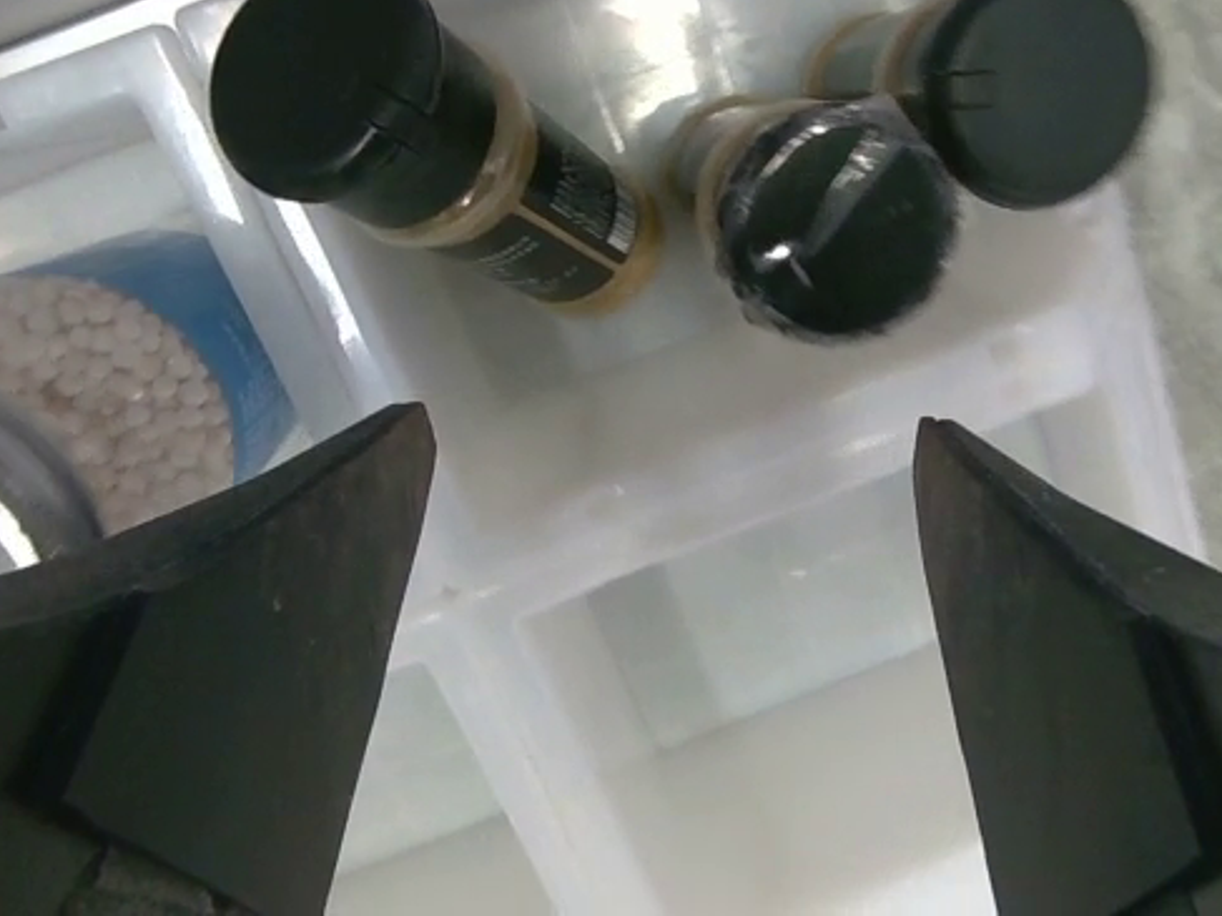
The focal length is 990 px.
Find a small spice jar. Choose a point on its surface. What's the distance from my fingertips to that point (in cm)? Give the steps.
Where the fingertips would meet: pixel (672, 437), depth ≈ 14.9 cm
Small spice jar: pixel (355, 106), depth ≈ 14.9 cm
Ahead = object depth - fingertip depth = 14.9 - 14.9 = 0.0 cm
Right of the fingertips ≈ -4.8 cm
Down from the fingertips ≈ -5.0 cm
Distance = sqrt(ahead^2 + right^2 + down^2) = sqrt(0.0^2 + (-4.8)^2 + (-5.0)^2) = 6.9 cm
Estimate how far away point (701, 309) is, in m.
0.272
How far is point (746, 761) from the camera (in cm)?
29.9
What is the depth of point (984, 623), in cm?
11.2
